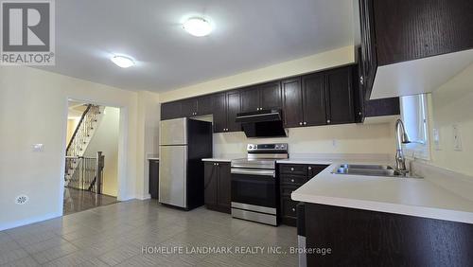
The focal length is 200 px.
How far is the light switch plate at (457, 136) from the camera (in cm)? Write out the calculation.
Opposite edges: (455, 124), (457, 150)
True size ≈ 12.9 cm
Size in the image = √((457 - 455)² + (150 - 124)²) = 26 px
Depth = focal length × true size / size in the image = 200 × 12.9 / 26 = 99.2 cm
